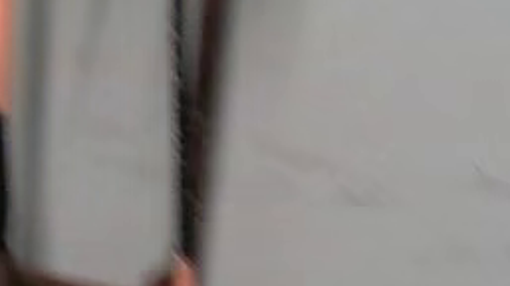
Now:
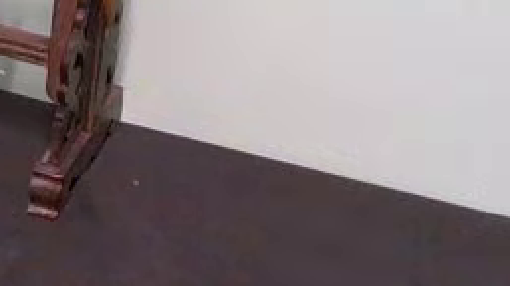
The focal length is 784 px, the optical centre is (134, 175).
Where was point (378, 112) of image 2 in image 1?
out of view
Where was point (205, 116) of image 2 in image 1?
out of view
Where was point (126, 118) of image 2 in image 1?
out of view
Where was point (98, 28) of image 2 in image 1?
out of view
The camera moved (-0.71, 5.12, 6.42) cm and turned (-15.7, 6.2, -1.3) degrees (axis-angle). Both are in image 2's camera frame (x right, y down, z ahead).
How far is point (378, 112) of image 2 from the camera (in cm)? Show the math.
Same point in image 1: out of view, so can't triangulate
Depth ≈ 37.3 cm
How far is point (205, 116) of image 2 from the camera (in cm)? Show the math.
Same point in image 1: out of view, so can't triangulate
Depth ≈ 40.2 cm
